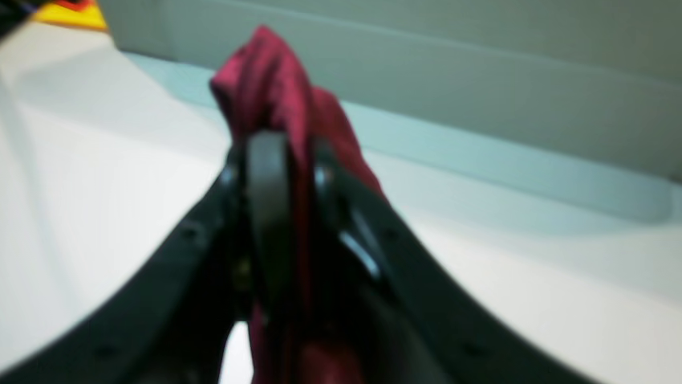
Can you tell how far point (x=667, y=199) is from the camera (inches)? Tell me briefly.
Along the camera's viewing axis, point (x=667, y=199) is 17.2 in out.
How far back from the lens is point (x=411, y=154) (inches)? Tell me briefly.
Seen from the camera, point (x=411, y=154) lies at a depth of 18.2 in.
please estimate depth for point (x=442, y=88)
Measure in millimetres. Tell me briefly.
Point (x=442, y=88) is at a depth of 449 mm.
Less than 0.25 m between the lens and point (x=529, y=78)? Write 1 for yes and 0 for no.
0
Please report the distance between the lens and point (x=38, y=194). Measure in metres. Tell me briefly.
In camera coordinates, point (x=38, y=194) has a depth of 0.416 m.
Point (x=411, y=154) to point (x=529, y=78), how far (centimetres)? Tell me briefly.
The estimated distance from point (x=529, y=78) to point (x=411, y=154) is 12.5 cm.
